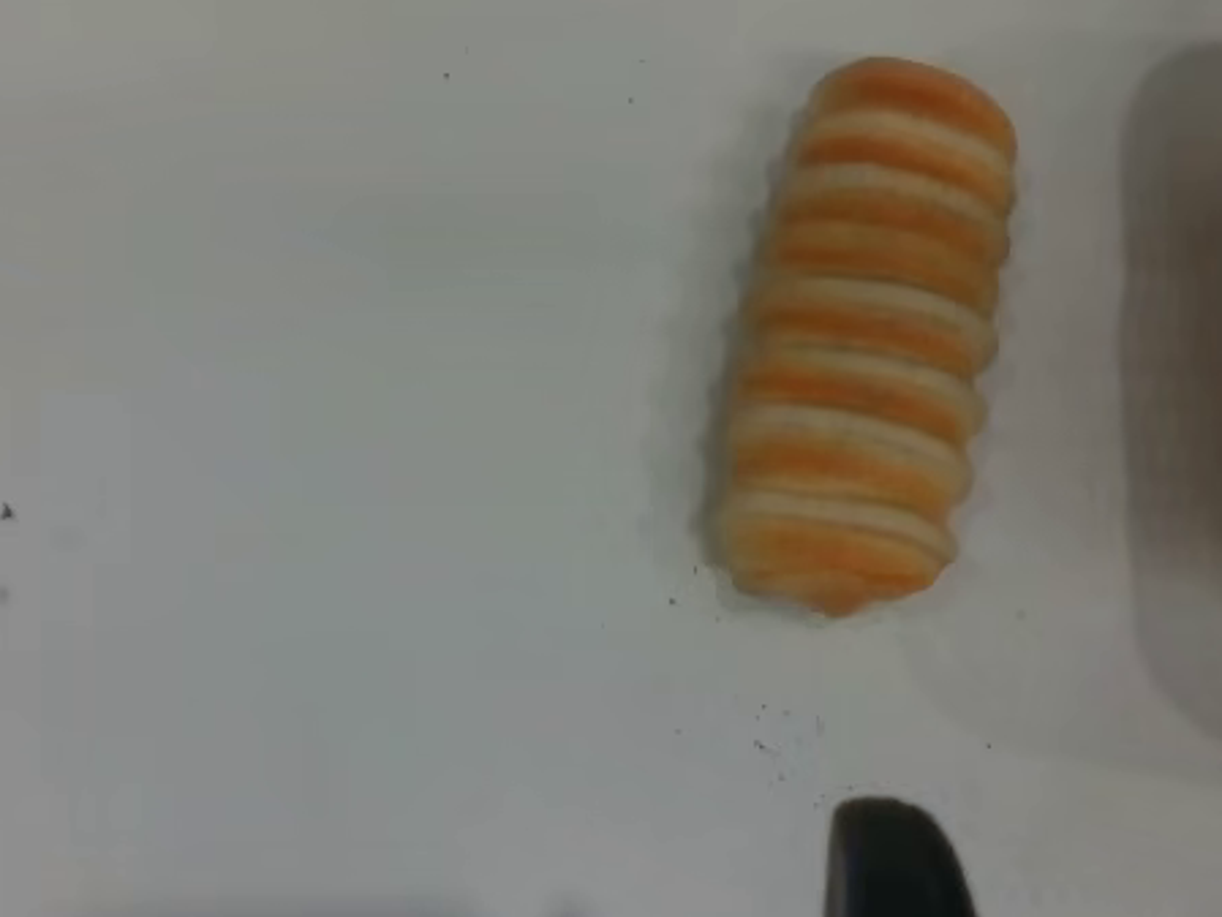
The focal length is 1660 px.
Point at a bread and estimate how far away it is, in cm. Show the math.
Location: (864, 371)
Edges: (812, 609), (916, 64)
Span in pixels = √((916 − 812)² + (609 − 64)²) = 555 px
Real span ≈ 14.7 cm
Distance from the camera = focal length × real span ÷ span in pixels = 1660 × 14.7 ÷ 555 = 44.0 cm
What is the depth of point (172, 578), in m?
0.412
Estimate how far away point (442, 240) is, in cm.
44.3
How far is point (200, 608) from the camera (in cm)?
41.1
